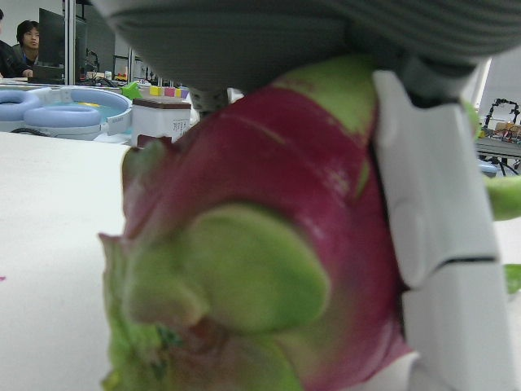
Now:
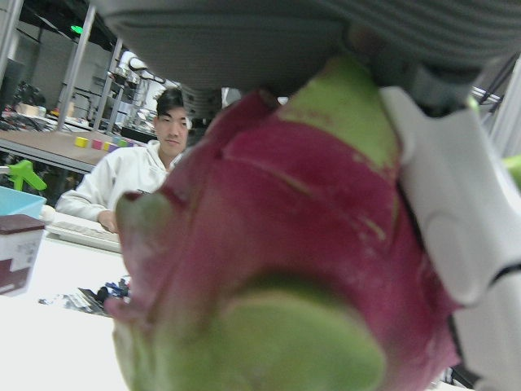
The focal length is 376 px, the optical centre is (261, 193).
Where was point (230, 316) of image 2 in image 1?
moved
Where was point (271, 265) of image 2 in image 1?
moved
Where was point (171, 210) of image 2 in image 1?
moved
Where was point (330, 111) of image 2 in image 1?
moved
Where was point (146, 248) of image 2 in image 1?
moved
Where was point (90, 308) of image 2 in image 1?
hidden
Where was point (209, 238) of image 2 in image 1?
moved
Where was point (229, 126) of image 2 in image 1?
moved
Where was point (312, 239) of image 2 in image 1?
moved
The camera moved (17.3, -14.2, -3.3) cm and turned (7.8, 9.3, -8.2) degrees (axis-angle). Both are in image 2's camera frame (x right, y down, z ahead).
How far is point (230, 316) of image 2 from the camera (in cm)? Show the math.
Same point in image 1: it moved, so can't triangulate
Depth by eye ≈ 7.5 cm
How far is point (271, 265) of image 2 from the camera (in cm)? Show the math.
Same point in image 1: it moved, so can't triangulate
Depth by eye ≈ 7.5 cm
